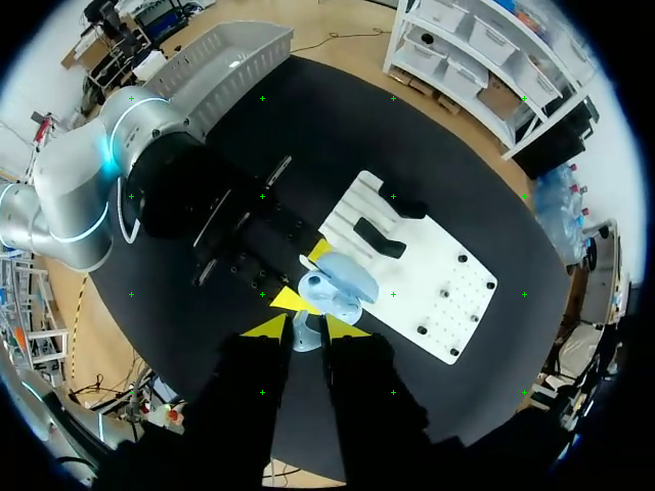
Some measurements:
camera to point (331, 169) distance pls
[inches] 11.8 inches
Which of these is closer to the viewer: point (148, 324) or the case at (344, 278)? the case at (344, 278)
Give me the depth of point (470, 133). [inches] 44.6 inches
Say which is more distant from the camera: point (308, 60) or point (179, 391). point (308, 60)
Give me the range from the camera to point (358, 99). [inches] 12.6 inches
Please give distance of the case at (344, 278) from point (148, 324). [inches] 13.8 inches
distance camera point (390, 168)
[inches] 11.8 inches
